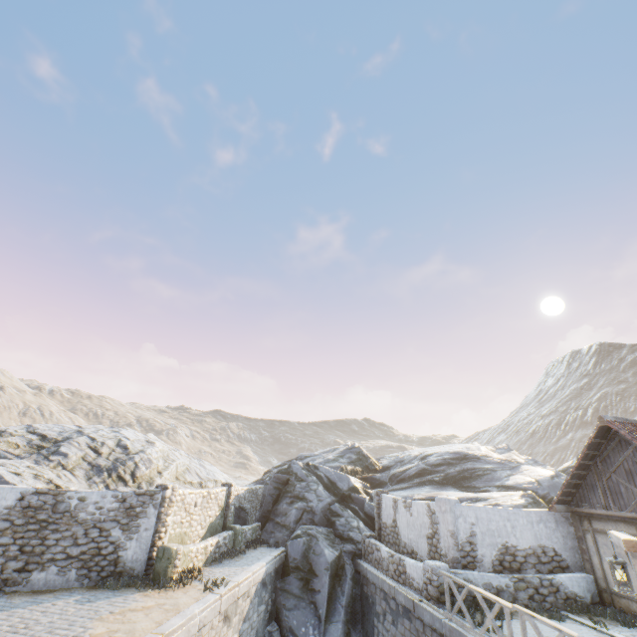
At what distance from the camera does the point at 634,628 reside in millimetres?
9742

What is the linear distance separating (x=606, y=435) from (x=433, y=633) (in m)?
8.93

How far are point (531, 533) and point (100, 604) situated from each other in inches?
594

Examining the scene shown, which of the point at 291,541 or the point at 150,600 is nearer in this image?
the point at 150,600

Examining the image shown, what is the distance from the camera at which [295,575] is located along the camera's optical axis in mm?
15938

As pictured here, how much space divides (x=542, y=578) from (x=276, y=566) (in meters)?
11.4

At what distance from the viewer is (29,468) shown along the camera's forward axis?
1480 cm

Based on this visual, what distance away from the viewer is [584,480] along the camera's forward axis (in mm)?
11883

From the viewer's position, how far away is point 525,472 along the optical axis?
2442cm

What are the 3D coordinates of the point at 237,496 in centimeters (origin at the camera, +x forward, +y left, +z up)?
(1944, 495, -1084)

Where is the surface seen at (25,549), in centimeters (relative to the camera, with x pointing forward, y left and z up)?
(1084, 997, -787)

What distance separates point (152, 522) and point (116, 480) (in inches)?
296

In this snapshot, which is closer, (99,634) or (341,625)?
(99,634)

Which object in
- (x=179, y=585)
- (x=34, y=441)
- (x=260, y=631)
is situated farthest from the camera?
(x=34, y=441)

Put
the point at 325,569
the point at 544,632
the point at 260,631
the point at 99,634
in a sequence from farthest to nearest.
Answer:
the point at 325,569 → the point at 260,631 → the point at 544,632 → the point at 99,634

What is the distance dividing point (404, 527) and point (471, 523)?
3704mm

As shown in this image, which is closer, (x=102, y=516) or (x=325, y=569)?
(x=102, y=516)

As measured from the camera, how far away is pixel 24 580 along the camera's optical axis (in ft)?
34.6

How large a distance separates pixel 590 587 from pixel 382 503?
8.57 meters

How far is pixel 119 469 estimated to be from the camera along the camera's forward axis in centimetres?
1869

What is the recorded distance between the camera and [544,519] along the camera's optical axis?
12516 millimetres

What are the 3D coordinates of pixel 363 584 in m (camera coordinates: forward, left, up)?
(15.39, -2.19, -12.87)

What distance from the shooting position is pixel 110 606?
960 centimetres
